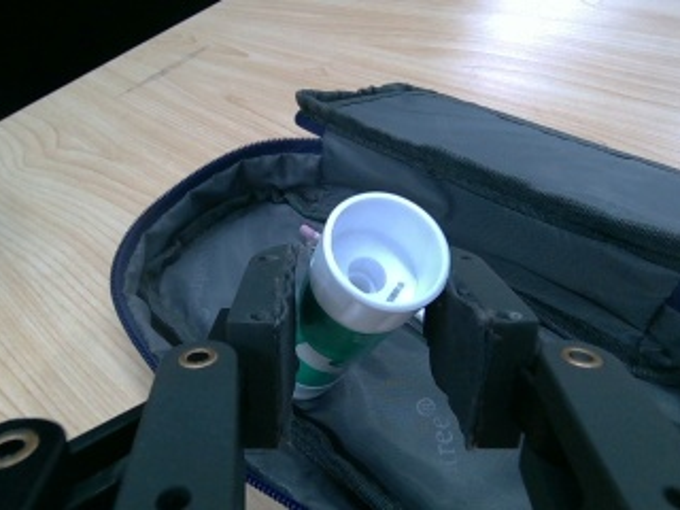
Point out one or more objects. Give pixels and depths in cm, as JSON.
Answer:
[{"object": "dark zippered pouch", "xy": [555, 200], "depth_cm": 15.4}, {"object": "small tube", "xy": [343, 319], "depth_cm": 8.9}]

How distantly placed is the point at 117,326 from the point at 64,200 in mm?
121

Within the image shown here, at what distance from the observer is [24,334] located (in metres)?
0.215

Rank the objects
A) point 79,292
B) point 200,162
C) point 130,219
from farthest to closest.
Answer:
point 200,162 > point 130,219 > point 79,292

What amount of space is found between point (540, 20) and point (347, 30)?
0.148 meters

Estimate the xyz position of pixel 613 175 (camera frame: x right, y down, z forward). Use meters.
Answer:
(0.108, -0.031, 0.185)

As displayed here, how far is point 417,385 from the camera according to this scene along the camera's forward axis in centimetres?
16.2

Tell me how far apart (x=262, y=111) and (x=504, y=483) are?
0.266 metres

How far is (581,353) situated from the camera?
7.2cm

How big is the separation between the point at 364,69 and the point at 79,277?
23.6cm

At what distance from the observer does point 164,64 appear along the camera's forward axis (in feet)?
1.284

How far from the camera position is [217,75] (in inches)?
14.27

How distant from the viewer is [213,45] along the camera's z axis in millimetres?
402

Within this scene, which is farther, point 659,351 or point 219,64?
point 219,64

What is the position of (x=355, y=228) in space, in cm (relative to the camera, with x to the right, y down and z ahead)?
(0.3, -0.6, 9.7)

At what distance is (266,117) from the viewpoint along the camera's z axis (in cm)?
31.1

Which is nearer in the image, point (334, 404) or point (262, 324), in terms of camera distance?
point (262, 324)

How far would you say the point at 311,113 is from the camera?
222mm
